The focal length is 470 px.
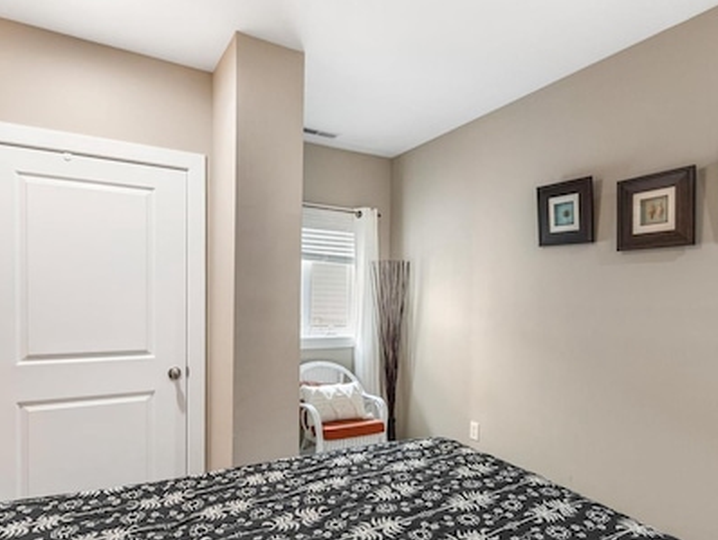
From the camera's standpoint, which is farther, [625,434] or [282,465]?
[625,434]

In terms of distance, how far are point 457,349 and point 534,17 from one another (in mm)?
2097

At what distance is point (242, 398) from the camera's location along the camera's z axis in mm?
2295

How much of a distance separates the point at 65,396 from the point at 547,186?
2.81m

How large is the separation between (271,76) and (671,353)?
7.69ft

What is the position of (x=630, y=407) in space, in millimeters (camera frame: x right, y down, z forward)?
(1365, 693, 2275)

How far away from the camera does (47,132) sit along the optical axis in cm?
235

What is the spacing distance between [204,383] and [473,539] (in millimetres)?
1828

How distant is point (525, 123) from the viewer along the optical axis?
3.01 m

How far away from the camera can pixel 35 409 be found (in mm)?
2248

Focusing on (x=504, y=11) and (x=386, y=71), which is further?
(x=386, y=71)

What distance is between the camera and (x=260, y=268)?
7.79 ft

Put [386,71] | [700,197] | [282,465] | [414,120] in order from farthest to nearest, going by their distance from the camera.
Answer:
1. [414,120]
2. [386,71]
3. [700,197]
4. [282,465]

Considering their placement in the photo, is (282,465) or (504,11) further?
(504,11)

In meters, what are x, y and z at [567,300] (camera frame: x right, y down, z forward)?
(1.19, 0.18, 2.65)

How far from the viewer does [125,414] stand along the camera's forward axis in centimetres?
242

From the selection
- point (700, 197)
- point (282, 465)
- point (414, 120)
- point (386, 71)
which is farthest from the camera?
point (414, 120)

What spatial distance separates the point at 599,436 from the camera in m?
2.40

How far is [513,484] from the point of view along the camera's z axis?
5.09 feet

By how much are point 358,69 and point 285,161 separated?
2.39ft

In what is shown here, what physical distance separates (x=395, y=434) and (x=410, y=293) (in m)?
1.19

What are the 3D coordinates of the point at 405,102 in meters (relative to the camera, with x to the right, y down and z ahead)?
(0.31, -1.07, 3.15)

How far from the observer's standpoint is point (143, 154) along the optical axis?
99.7 inches
